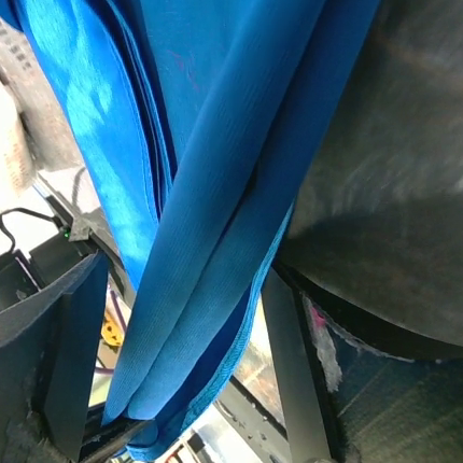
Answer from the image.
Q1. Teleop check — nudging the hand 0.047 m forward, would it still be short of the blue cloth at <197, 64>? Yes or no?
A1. no

